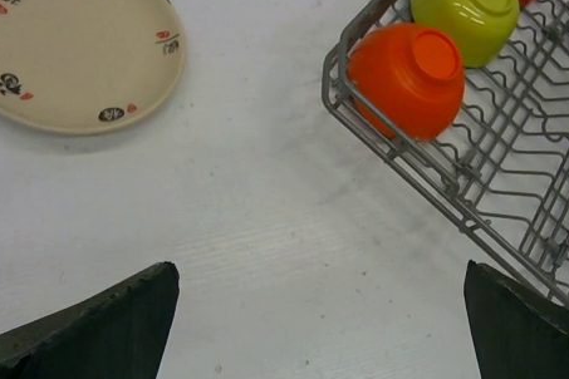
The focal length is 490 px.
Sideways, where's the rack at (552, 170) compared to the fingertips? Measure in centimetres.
right 22.8
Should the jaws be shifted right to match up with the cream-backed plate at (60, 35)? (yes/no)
no
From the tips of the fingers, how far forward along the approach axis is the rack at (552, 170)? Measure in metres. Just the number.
0.290
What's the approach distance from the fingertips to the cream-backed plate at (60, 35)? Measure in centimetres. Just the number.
25.4
